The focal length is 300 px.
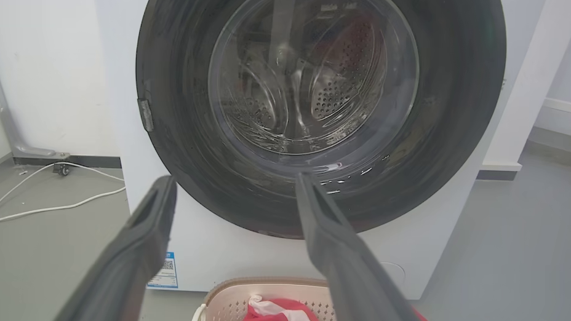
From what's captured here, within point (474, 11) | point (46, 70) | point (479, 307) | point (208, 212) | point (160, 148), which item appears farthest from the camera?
point (46, 70)

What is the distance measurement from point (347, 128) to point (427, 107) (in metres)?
0.129

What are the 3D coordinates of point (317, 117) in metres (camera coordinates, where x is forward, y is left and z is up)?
(0.525, -0.053, 0.074)

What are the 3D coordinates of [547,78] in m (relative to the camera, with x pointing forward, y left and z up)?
(1.118, -0.909, 0.286)

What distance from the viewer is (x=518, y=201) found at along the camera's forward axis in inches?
45.62

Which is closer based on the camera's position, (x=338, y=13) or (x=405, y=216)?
(x=338, y=13)

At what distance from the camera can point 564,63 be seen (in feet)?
4.992

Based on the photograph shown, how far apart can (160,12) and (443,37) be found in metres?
0.362

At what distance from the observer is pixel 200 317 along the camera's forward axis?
1.504 ft

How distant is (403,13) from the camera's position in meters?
0.403

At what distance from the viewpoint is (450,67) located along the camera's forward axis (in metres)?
0.424

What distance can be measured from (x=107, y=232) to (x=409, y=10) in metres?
0.891

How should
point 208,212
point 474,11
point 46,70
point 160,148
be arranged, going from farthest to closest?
point 46,70
point 208,212
point 160,148
point 474,11

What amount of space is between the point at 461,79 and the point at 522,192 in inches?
41.49

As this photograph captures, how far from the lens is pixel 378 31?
43.2cm

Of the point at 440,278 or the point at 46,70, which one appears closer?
the point at 440,278

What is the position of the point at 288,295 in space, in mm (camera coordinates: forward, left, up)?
(560, -4, -251)

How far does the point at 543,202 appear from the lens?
3.816 ft

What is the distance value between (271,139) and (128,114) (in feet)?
0.780

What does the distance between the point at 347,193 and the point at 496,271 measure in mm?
618

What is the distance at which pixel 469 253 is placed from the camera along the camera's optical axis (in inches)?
35.20

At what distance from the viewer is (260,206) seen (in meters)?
0.498

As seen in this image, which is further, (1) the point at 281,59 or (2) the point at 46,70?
(2) the point at 46,70
